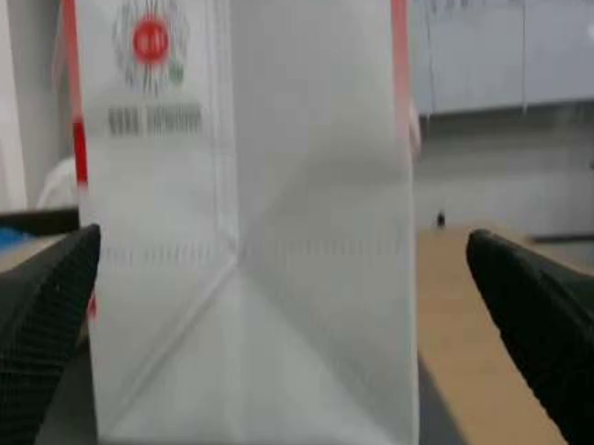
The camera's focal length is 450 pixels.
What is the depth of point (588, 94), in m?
2.37
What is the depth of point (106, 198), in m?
0.26
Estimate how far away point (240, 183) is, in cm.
24.3
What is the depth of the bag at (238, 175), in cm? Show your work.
Actual span ≈ 18.4 cm
Edges: (79, 183), (413, 168)
Span in pixels = √((413 − 79)² + (183 − 168)²) = 334 px
Depth = focal length × actual span ÷ span in pixels = 450 × 18.4 ÷ 334 = 24.8 cm
